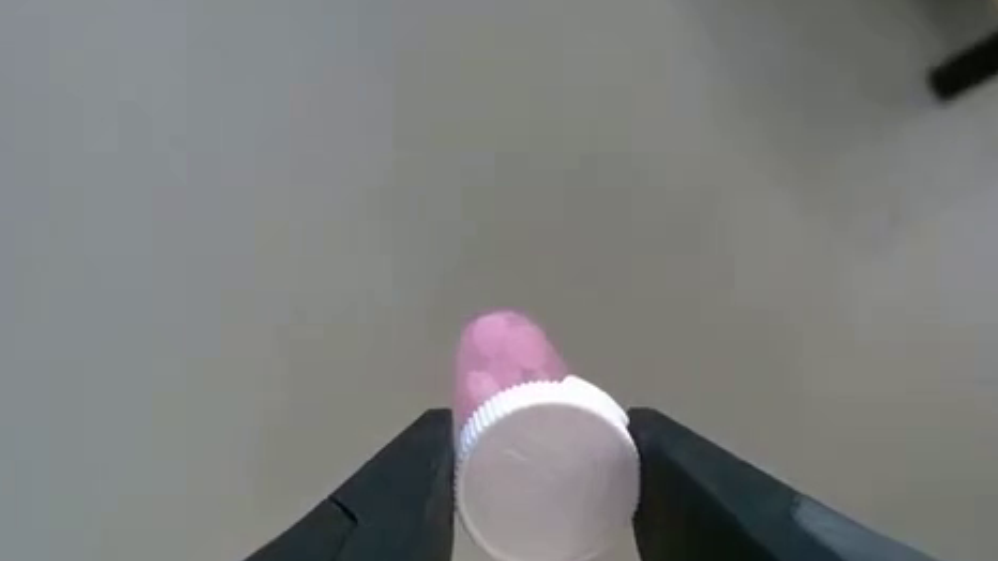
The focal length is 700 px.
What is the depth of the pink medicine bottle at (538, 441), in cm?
9.1
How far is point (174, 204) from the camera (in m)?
0.204
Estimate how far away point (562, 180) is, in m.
0.206
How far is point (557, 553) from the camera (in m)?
0.093
